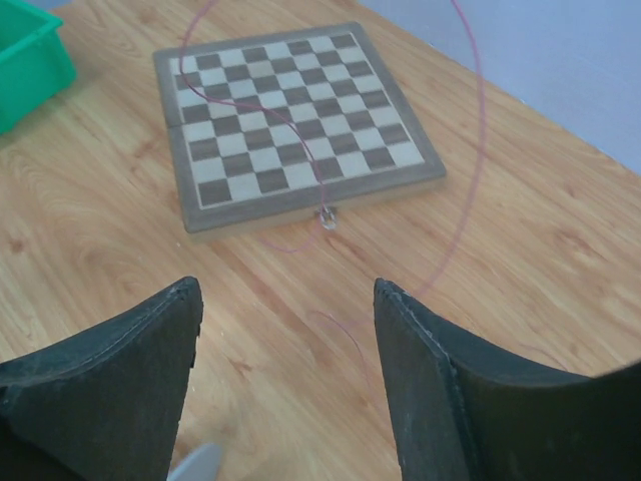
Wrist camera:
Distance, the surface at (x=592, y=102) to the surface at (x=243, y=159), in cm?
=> 42 cm
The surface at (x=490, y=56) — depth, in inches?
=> 23 in
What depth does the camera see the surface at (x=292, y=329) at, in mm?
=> 402 mm
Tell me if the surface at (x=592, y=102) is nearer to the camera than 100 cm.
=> yes
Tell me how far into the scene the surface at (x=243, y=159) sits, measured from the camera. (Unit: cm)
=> 47 cm
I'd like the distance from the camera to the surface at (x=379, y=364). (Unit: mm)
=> 392 mm
